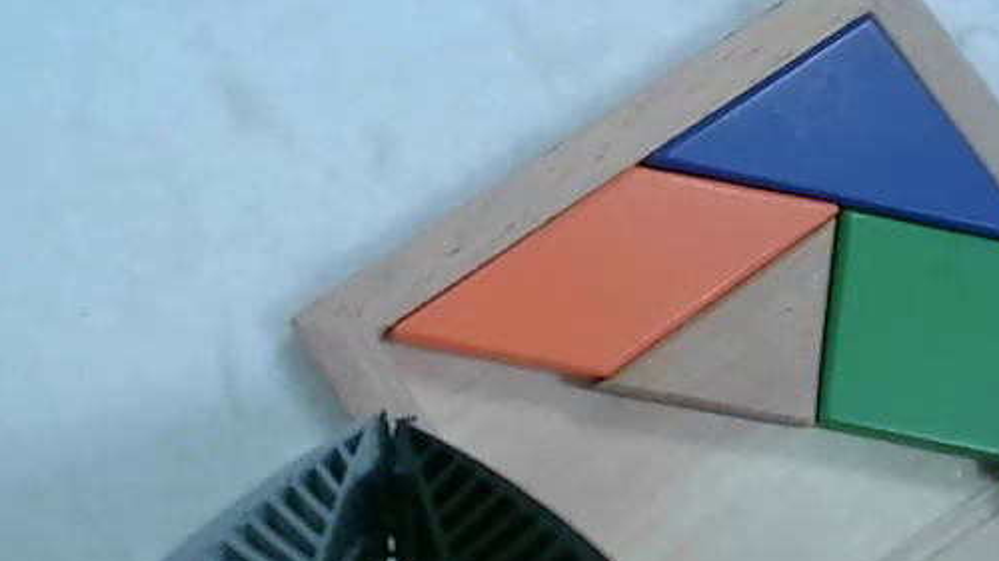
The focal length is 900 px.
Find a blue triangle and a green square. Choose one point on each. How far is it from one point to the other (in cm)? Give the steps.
Blue triangle: pixel (846, 126), depth ≈ 14.9 cm
Green square: pixel (934, 330), depth ≈ 14.3 cm
Gap across the image ≈ 3.5 cm
Depth gap = 14.9 - 14.3 = 0.6 cm
Total distance = sqrt(gap across the image^2 + depth gap^2) = sqrt(3.5^2 + 0.6^2) = 3.6 cm
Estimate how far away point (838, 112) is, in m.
0.15
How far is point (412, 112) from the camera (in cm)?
15.5
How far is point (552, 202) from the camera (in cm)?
14.4
